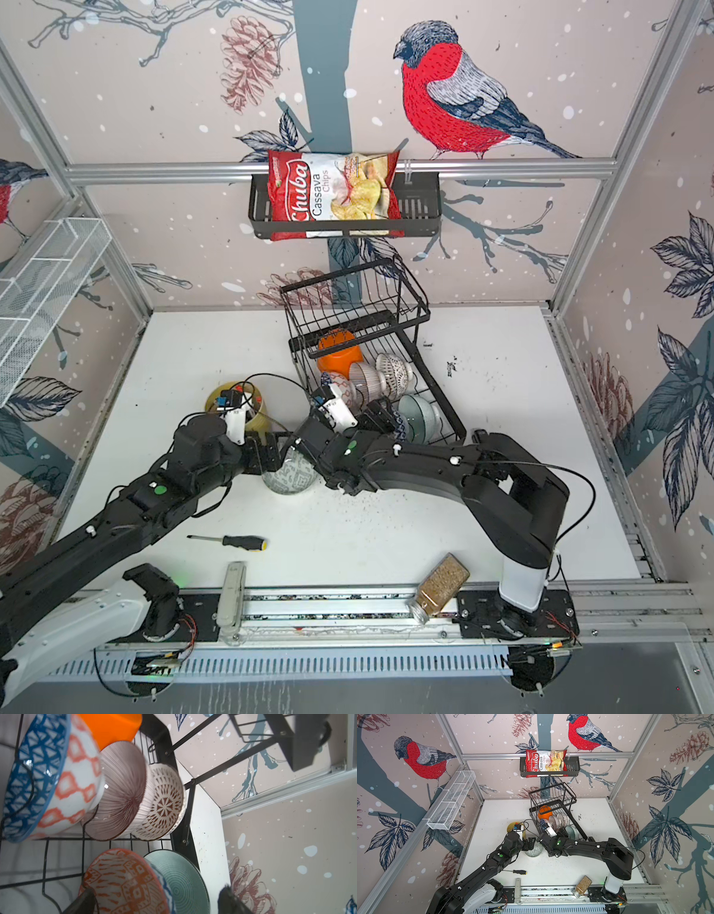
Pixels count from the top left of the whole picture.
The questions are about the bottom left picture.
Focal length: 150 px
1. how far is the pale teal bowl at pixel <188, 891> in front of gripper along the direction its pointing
about 60mm
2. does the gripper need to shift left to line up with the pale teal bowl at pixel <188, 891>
no
